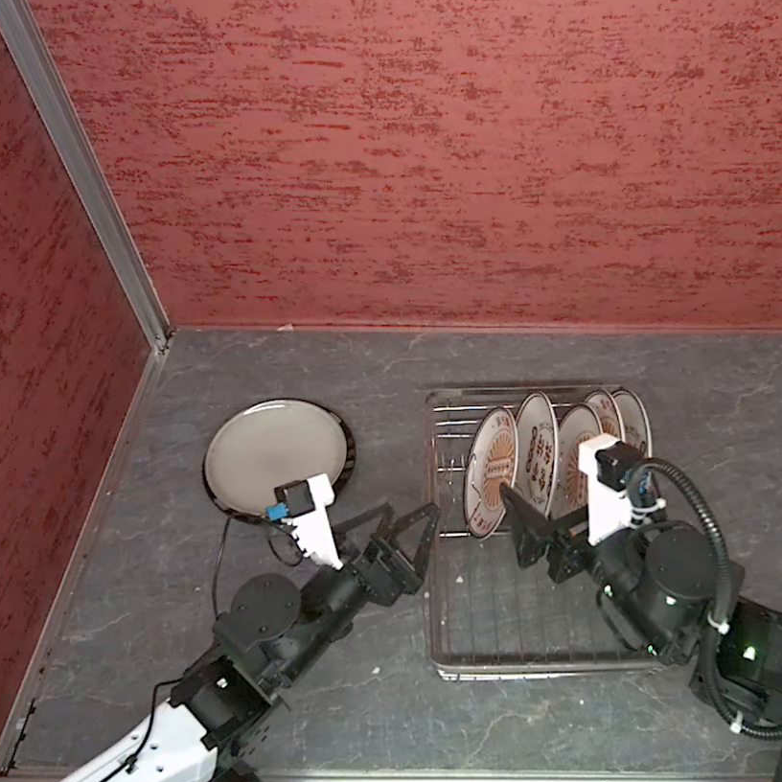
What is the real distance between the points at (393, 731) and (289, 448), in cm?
43.3
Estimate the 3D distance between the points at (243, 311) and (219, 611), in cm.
55.8
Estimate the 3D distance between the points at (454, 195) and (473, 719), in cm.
73.2
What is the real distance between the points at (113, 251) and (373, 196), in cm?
43.2
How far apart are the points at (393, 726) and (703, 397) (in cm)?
71.5
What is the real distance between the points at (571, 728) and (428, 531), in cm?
33.8
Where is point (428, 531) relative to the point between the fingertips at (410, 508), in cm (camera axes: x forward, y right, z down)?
-5.3, 2.2, 1.4
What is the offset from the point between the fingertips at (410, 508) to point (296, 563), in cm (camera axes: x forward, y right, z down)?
-7.3, -10.4, 4.2
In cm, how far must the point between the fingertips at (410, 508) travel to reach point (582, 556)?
20.0
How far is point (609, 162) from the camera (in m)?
1.024
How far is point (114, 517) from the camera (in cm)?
101.3
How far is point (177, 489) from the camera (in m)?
1.031
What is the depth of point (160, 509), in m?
1.017
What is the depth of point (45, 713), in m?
0.835
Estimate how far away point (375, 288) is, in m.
1.212
